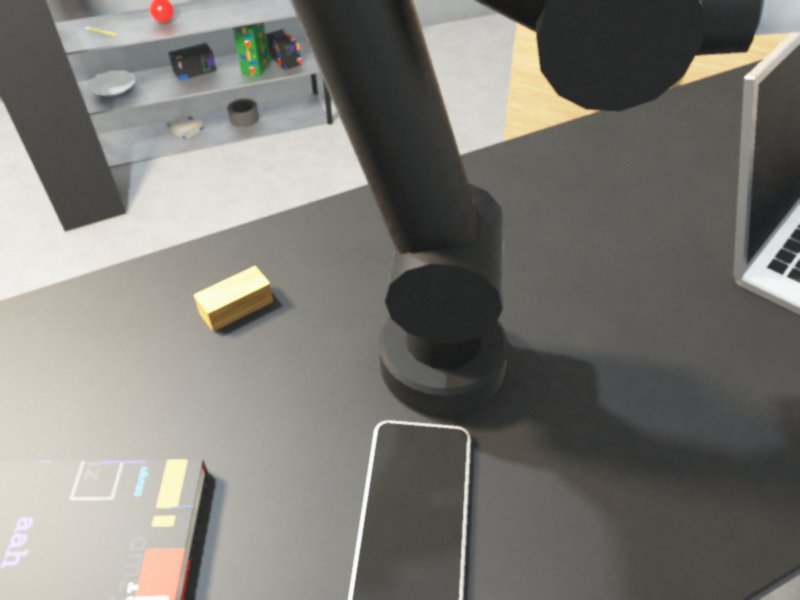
farther one between the block located at (234,298) and the point at (205,182) = the point at (205,182)
sensor-to-point at (725,30) distance = 36 cm
farther of the point at (452,515) and the point at (671,14) = the point at (452,515)
range to the point at (369,505) = 52 cm
estimated depth of the point at (403,353) = 59 cm
the point at (516,50) depth value = 146 cm
Distance (the point at (205,182), the block located at (234,298)) = 171 cm
the point at (725,30) → the point at (516,50) length = 116 cm
